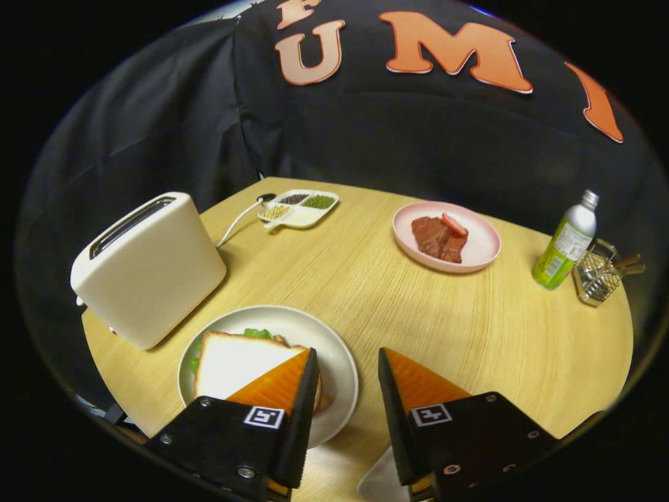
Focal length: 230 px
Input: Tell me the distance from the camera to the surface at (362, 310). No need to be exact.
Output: About 28 cm.
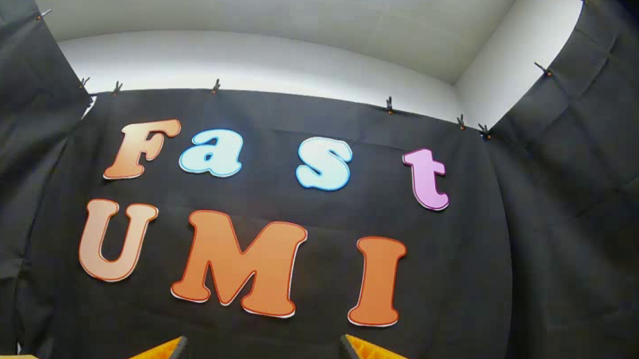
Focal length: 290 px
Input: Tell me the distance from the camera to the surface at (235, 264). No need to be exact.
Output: About 78 cm.
